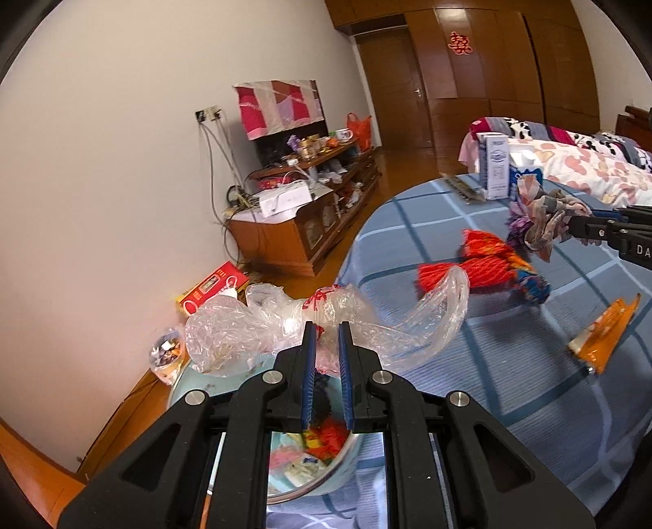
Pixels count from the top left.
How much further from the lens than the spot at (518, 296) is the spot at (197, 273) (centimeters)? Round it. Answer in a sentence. I'd say 102 centimetres.
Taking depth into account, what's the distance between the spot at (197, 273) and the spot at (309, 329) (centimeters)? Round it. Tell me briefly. Just about 133 centimetres.
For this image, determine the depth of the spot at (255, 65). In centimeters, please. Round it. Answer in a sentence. It's 137 centimetres away.
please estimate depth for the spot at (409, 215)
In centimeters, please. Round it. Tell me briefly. Estimated at 41 centimetres.
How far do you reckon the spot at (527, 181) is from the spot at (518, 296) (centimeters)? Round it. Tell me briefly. Estimated: 13 centimetres.
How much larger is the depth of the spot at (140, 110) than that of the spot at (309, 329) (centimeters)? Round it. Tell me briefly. Close to 68 centimetres.
